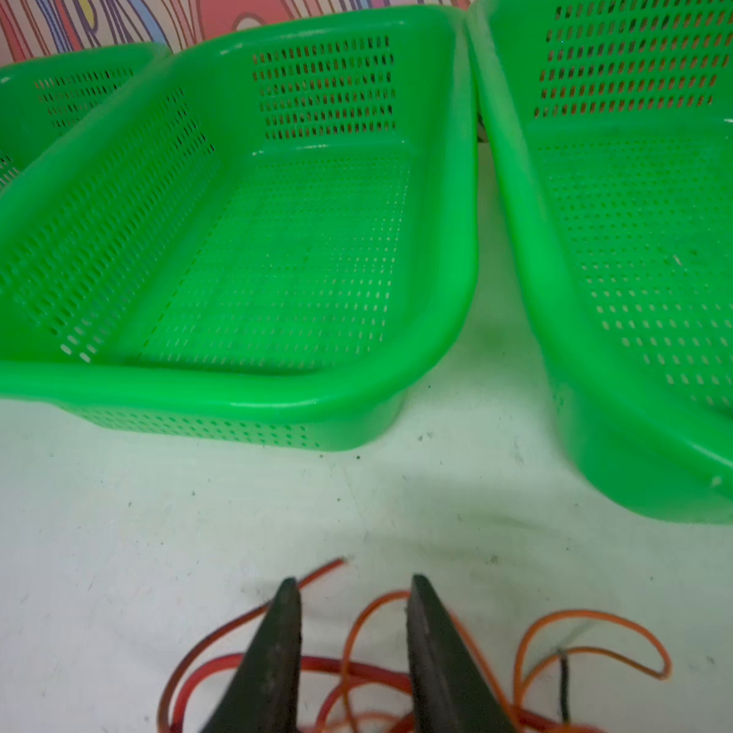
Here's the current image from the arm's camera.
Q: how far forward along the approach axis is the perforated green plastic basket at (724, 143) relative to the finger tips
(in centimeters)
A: In the pointing direction, the distance still to close between the jaws and the perforated green plastic basket at (724, 143) is 28.3 centimeters.
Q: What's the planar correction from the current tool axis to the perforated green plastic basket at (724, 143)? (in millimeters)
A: The sideways and vertical offset from the gripper's axis to the perforated green plastic basket at (724, 143) is 288 millimeters right and 88 millimeters up.
